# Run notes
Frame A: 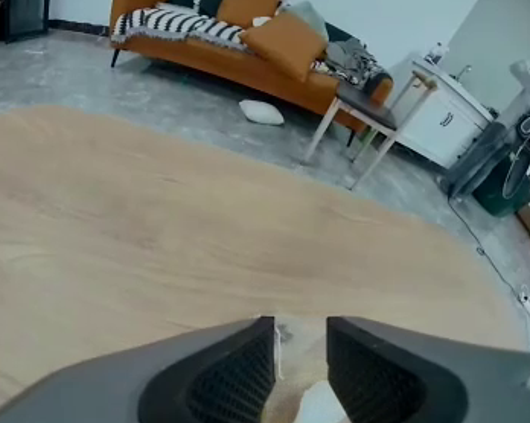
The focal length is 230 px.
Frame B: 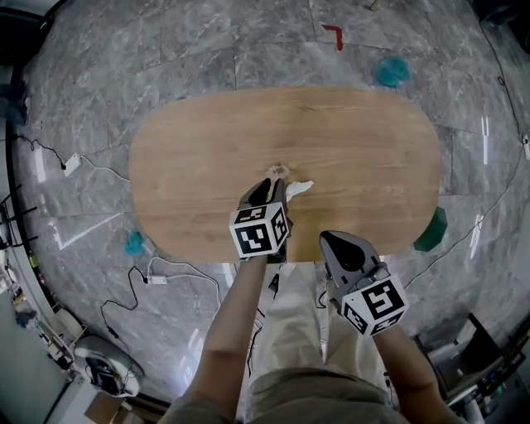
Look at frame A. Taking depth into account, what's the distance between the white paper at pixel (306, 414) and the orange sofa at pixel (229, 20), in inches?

69.6 inches.

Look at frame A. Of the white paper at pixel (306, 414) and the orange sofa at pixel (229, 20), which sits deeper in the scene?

The orange sofa.

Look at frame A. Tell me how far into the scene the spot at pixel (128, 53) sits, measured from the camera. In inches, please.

55.6 inches.

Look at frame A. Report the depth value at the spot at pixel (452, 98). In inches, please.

49.7 inches.

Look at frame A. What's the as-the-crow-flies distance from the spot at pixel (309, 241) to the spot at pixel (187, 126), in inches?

40.4 inches.

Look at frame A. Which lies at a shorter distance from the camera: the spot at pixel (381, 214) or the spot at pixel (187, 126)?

The spot at pixel (381, 214).

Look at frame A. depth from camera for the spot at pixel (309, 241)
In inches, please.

9.9 inches.

